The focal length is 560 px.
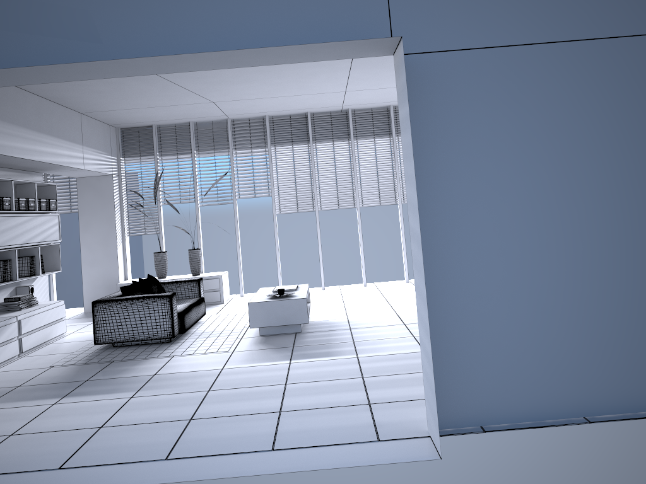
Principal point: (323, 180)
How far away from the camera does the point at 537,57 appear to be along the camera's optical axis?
335 centimetres

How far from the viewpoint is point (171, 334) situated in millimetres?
6092

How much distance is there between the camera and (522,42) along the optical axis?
3359mm

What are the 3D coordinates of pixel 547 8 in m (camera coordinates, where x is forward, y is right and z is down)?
(3.37, 1.36, -1.04)

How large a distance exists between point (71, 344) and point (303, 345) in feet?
9.77

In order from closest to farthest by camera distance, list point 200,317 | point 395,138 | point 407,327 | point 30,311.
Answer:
point 407,327 < point 30,311 < point 200,317 < point 395,138

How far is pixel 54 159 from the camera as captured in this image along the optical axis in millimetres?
7221

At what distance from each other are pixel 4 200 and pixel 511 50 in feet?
19.5

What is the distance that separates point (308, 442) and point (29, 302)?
4.98 m

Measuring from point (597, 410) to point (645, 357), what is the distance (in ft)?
1.38

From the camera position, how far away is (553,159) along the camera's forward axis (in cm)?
332

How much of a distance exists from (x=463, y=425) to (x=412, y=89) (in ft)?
6.53

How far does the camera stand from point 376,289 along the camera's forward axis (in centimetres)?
894

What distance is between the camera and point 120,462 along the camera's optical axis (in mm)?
3148

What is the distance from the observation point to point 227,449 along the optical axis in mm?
3199

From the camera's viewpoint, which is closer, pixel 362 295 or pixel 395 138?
pixel 362 295

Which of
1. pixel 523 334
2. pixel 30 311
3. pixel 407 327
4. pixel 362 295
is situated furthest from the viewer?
pixel 362 295

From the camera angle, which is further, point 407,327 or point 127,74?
point 407,327

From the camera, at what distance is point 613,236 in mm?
3295

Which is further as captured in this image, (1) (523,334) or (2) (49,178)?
(2) (49,178)

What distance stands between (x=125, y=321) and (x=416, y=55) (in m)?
4.50

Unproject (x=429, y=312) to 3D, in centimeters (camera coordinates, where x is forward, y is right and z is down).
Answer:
(327, 62, 78)

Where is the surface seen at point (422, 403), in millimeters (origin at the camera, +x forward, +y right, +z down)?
(3684, 658, 1477)
